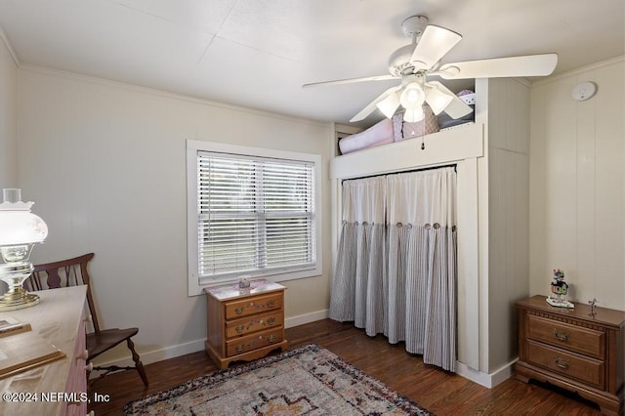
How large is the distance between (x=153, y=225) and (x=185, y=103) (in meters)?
1.18

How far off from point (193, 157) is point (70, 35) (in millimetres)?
1229

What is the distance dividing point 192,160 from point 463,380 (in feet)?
9.81

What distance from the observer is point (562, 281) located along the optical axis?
2314mm

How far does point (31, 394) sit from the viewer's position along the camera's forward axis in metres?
0.76

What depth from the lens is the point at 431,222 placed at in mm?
2611

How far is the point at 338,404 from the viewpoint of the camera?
6.78 feet

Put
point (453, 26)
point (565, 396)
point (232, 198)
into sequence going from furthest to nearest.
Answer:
point (232, 198) → point (565, 396) → point (453, 26)

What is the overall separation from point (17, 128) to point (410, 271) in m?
3.31

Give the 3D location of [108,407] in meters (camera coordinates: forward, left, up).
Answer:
(2.05, 1.40, -1.38)

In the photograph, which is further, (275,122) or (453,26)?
(275,122)

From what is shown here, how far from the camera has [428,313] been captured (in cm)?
254

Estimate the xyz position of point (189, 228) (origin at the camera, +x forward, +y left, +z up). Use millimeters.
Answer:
(2834, 1168, -191)

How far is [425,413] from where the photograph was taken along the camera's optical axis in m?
1.96

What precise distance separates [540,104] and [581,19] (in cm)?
96

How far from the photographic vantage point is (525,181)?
255cm

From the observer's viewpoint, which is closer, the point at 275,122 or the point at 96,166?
the point at 96,166

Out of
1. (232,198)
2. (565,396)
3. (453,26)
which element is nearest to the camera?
(453,26)

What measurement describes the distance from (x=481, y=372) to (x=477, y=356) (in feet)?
0.39

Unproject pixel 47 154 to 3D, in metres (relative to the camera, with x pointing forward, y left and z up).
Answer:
(2.25, 2.01, 0.40)

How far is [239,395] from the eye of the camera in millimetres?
2168

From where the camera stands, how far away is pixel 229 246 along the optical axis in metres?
3.08

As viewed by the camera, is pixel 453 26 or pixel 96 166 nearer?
pixel 453 26
